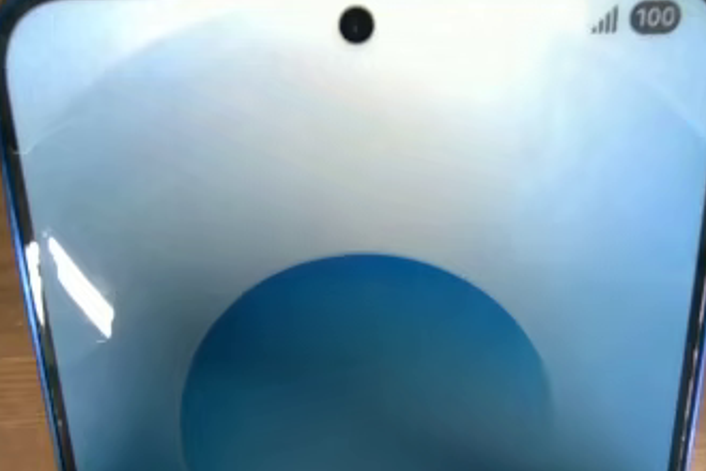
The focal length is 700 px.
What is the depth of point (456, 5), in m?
0.069
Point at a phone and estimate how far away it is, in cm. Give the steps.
Position in the image: (366, 172)
Endpoints: (35, 344), (705, 337)
Apparent size = √((705 − 35)² + (344 − 337)²) = 670 px
Physical size ≈ 7.7 cm
Depth = focal length × physical size / apparent size = 700 × 7.7 / 670 = 8.0 cm
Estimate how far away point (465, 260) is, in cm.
7.7
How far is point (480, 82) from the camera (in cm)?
7.1
